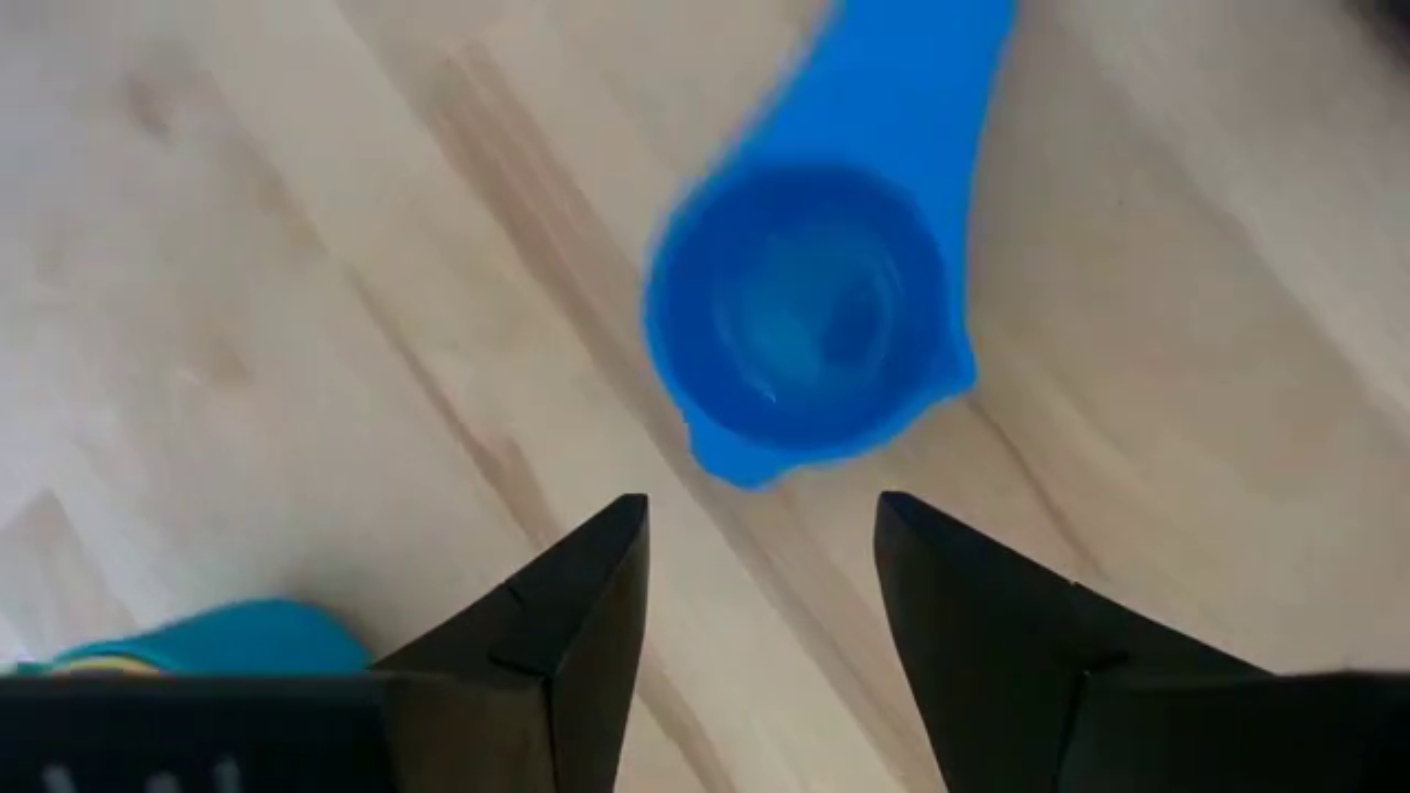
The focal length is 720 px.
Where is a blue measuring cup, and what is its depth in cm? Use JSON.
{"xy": [805, 287], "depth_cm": 17.4}
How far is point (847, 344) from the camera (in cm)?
17.1
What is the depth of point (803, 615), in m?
0.185
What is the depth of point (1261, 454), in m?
0.158
